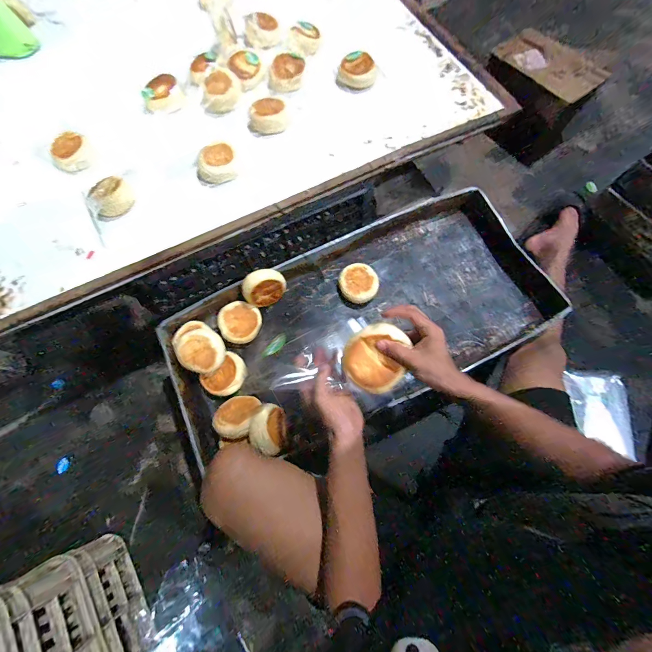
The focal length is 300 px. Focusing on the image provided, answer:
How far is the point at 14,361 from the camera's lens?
770mm

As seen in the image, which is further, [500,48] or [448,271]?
[500,48]

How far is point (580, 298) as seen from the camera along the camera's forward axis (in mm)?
848

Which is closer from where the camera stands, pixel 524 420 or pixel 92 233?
pixel 524 420

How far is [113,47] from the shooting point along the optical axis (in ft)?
2.76

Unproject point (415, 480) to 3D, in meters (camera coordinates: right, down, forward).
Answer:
(0.124, 0.215, 0.412)

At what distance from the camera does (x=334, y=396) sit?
0.40 metres

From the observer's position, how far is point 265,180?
2.195 ft

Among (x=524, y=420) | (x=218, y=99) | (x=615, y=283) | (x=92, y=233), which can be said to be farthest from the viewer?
(x=615, y=283)

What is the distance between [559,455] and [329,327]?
465mm

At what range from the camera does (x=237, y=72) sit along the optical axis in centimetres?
74.2

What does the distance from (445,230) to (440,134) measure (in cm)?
21.6

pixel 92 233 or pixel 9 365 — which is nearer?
pixel 92 233

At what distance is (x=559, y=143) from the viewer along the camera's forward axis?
0.81 meters

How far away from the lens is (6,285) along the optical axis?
59.8cm

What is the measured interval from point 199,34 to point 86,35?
36.8cm

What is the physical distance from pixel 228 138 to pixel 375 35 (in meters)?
0.54

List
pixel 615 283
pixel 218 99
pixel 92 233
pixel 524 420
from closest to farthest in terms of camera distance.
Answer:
1. pixel 524 420
2. pixel 92 233
3. pixel 218 99
4. pixel 615 283

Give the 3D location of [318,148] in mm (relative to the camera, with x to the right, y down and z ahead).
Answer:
(-18, -397, 660)

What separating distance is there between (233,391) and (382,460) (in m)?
0.36

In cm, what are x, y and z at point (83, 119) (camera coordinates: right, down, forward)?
(-57.7, -49.2, 70.3)

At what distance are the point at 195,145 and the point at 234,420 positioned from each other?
2.048 feet

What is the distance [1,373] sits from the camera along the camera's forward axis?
28.40 inches
